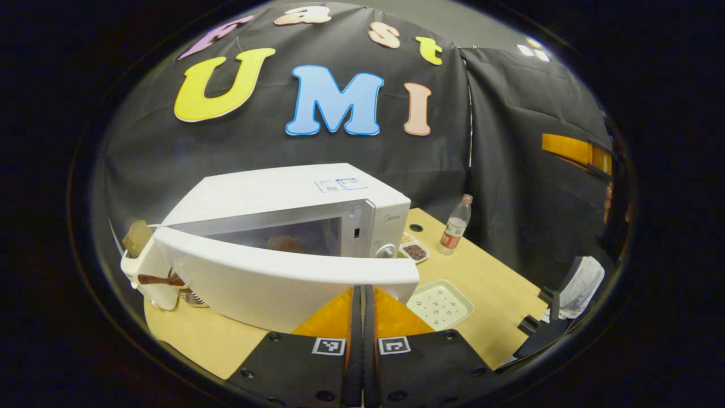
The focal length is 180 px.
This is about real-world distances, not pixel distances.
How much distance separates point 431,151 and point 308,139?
59.9cm

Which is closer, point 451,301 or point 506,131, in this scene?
point 451,301

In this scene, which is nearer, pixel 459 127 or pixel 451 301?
pixel 451 301

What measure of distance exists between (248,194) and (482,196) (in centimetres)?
103.4

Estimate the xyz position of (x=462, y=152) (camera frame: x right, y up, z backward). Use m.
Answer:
(0.575, 0.360, -0.881)

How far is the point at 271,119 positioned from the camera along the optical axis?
1.493ft

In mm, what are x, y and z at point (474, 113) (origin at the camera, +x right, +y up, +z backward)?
(640, 612, -744)

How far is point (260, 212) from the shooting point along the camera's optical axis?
222 millimetres

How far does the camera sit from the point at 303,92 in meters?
0.462

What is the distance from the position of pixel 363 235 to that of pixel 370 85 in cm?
64.3

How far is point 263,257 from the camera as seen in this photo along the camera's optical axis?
0.131m

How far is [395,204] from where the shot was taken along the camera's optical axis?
301 mm

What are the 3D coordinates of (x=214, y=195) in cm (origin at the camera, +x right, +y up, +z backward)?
(-28.1, 2.8, -26.0)

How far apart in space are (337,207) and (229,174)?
343 millimetres

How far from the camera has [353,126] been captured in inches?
24.08

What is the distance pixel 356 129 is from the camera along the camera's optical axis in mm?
624

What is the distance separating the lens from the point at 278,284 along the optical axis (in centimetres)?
12.5

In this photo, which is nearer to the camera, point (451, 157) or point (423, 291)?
point (423, 291)

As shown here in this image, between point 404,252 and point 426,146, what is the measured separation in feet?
1.922

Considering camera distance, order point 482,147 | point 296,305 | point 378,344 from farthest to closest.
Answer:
1. point 482,147
2. point 296,305
3. point 378,344

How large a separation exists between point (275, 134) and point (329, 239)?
0.409m

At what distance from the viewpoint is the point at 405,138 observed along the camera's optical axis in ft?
2.403

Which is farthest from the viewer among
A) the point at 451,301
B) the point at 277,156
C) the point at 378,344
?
the point at 277,156
